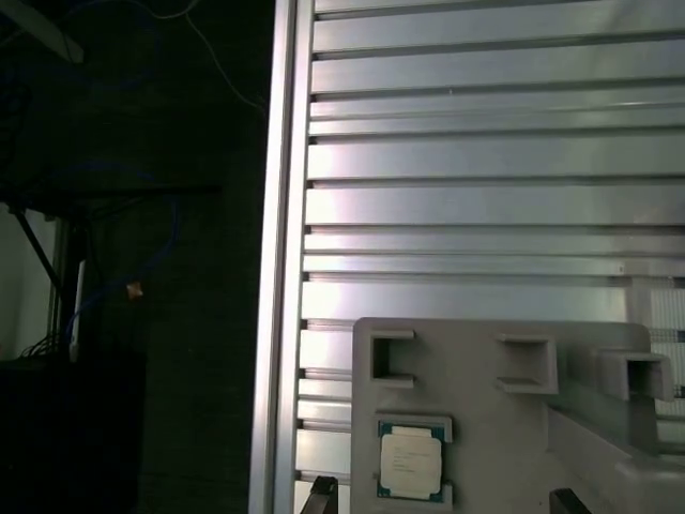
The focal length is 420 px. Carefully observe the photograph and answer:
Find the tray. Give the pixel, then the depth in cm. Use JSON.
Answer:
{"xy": [514, 429], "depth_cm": 31.2}

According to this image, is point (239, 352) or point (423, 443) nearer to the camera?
point (423, 443)

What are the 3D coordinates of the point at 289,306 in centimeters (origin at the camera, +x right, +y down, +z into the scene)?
(-4.5, 3.6, 34.8)

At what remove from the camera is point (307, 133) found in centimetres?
36.4

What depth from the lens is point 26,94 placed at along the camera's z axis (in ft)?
4.592

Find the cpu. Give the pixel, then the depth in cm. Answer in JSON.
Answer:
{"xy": [409, 459], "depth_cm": 30.6}

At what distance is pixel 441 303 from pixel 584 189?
14.4 centimetres

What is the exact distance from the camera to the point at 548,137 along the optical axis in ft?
1.107

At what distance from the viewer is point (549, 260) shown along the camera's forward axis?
1.076 feet

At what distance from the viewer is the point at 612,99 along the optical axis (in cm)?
33.4

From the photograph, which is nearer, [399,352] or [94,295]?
[399,352]

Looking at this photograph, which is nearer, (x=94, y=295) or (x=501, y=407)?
(x=501, y=407)

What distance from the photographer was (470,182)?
342 millimetres

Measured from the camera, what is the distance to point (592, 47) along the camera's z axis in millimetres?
339

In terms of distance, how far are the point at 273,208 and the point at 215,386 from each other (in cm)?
96.7

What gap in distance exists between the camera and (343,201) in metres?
0.353

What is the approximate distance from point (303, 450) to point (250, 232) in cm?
94.7

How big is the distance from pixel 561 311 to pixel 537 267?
0.122 feet

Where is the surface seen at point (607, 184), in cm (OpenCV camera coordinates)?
(20.6, -6.1, 32.9)
